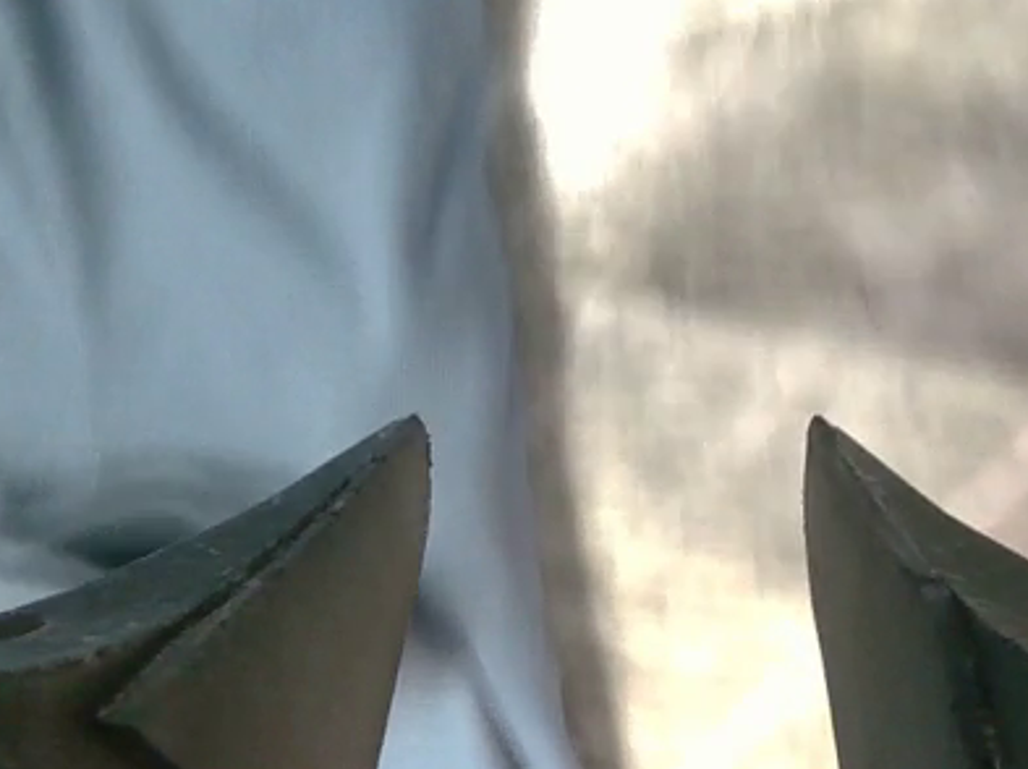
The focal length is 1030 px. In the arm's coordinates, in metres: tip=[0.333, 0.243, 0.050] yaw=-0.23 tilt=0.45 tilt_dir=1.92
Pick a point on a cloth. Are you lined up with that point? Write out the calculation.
Cloth: at (142, 215)
Where the gripper would land: (675, 325)
Error right in the image ≈ -0.106 m
Error up in the image ≈ 0.011 m
Image right, in the arm's axes = (cos(yaw), sin(yaw)) = (cos(-0.23), sin(-0.23)) = (0.974, -0.228)
Image up, in the arm's axes = (-sin(yaw), cos(yaw)) = (0.228, 0.974)
Move = error right · image right + error up · image up = -0.106 · (0.974, -0.228) + 0.011 · (0.228, 0.974) = (-0.101, 0.035) m
Goal = tip + move = (0.333, 0.243) + (-0.101, 0.035) = (0.232, 0.278) m
Distance to move = √((-0.101)² + 0.035²) = 0.107 m
Lined up (within 0.02 m)? 0.107 ≥ 0.02, so no
